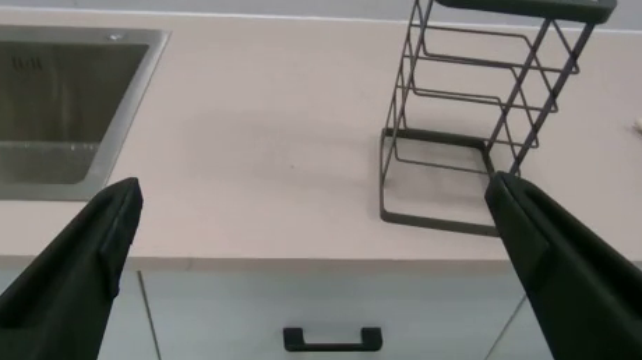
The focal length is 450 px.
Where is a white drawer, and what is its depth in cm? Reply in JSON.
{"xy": [222, 314], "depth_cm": 42.8}
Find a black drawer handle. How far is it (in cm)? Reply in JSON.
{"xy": [371, 332], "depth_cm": 45.8}
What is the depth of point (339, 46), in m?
0.70
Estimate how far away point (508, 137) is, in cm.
50.7
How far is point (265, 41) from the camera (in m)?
0.70
